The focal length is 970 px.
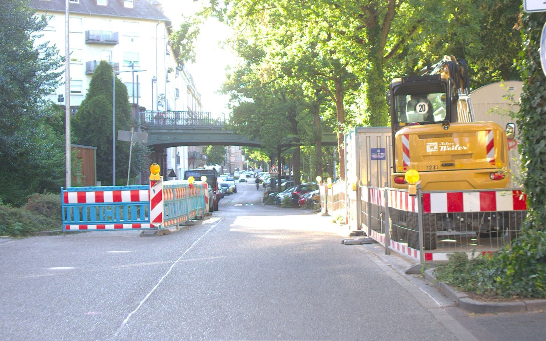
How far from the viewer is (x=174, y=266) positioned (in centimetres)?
1376

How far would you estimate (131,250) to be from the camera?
1678 cm

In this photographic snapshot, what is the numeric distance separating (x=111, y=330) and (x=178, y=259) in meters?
6.29

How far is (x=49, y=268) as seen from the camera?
13881 millimetres

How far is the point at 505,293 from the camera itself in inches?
364

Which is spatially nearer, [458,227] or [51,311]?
[51,311]

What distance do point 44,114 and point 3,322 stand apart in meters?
21.8

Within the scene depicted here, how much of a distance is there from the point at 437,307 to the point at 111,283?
4262mm

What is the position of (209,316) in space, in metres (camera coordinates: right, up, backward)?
(-0.58, -1.41, -9.24)

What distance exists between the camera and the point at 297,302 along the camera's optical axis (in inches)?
397

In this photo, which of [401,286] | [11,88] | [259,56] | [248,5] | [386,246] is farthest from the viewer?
[259,56]

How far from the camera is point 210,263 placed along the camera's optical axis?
46.4ft

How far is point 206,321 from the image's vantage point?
904 centimetres

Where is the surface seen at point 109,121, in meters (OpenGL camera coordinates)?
(-8.73, 2.44, -52.44)

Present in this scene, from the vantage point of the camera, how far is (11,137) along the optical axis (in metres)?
30.4

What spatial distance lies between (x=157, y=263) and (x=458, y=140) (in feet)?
16.6

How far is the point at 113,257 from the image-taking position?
51.1 feet

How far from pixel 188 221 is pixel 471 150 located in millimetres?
10303

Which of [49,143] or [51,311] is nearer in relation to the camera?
[51,311]

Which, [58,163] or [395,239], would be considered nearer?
[395,239]

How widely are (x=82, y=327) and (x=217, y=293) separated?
96.1 inches

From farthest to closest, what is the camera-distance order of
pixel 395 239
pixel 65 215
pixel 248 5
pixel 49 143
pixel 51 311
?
pixel 49 143
pixel 248 5
pixel 65 215
pixel 395 239
pixel 51 311

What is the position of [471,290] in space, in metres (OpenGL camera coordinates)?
(1.97, -1.20, -9.56)
